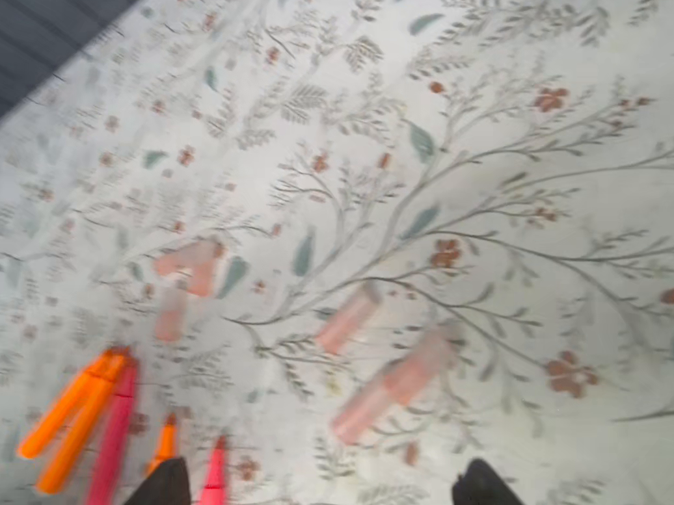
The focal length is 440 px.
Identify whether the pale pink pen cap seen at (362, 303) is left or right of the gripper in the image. right
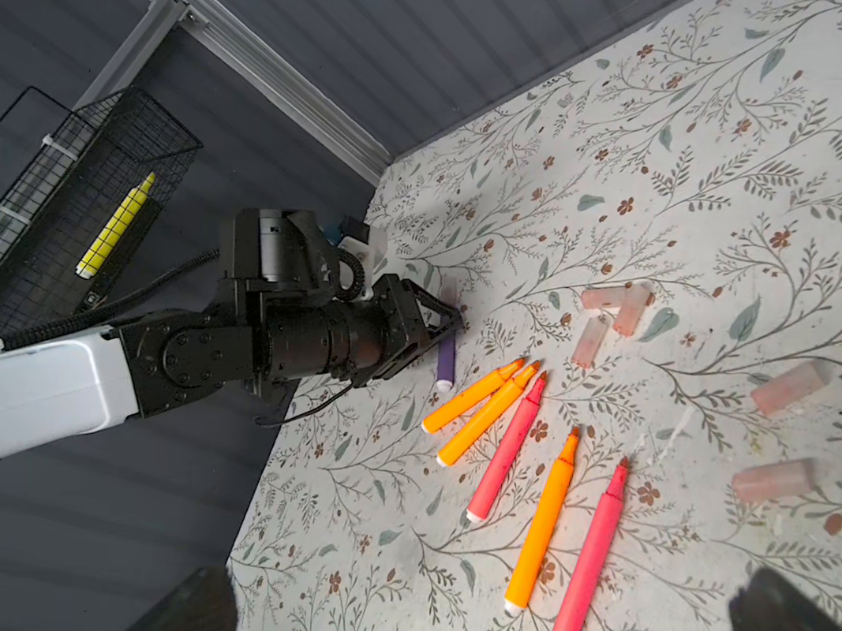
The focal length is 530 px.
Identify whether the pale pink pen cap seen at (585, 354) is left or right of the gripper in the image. right
